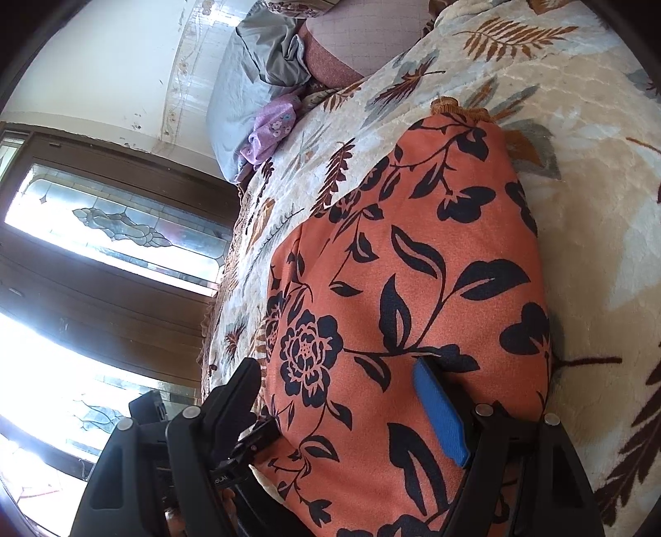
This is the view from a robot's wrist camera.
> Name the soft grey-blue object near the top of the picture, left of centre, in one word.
Pillow
> distance camera the grey-blue pillow at (256, 83)
Reply in plain English.
That's 0.457 m.
> I'd like the distance from the camera to the point at (524, 426). Reply in plain English.
The camera is 0.057 m from the point at (524, 426).
> Estimate the real-world distance between the point at (281, 228) and the grey-blue pillow at (256, 83). Reply in plain English.
Estimated: 0.426 m.
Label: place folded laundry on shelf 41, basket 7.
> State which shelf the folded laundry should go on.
Shelf 41
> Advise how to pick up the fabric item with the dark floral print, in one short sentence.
Pinch a fold of the cloth gently and lift it slowly so it doesn't snag or drag the bed cover.
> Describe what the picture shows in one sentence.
A coral fabric item with a dark floral print lies on a leaf-patterned bed cover, with pillows and bright windows beyond and black gripper parts in the foreground.
